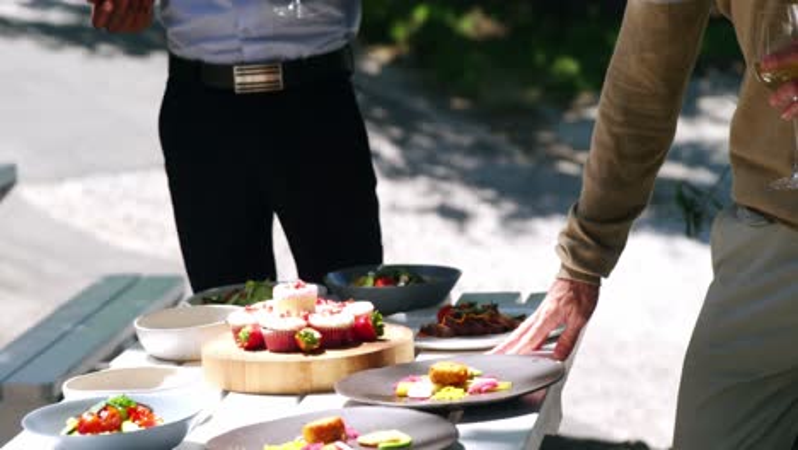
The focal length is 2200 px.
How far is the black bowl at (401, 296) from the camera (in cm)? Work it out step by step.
Edges: (325, 280), (458, 280)
Real span ~ 31.2 cm
Apparent span = 458 - 325 = 133 px
Distance from the camera = focal length * real span / apparent span = 2200 * 31.2 / 133 = 516.1 cm
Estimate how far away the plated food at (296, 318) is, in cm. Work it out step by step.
Edges: (228, 316), (384, 324)
Real span ~ 30.7 cm
Apparent span = sqrt((384 - 228)**2 + (324 - 316)**2) = 156 px
Distance from the camera = focal length * real span / apparent span = 2200 * 30.7 / 156 = 432.9 cm
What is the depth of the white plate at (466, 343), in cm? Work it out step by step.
Edges: (388, 317), (525, 317)
Real span ~ 31.5 cm
Apparent span = 525 - 388 = 137 px
Distance from the camera = focal length * real span / apparent span = 2200 * 31.5 / 137 = 505.8 cm
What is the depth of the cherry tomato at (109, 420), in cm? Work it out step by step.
Edges: (111, 406), (111, 432)
Real span ~ 4.3 cm
Apparent span = 432 - 406 = 26 px
Distance from the camera = focal length * real span / apparent span = 2200 * 4.3 / 26 = 363.8 cm
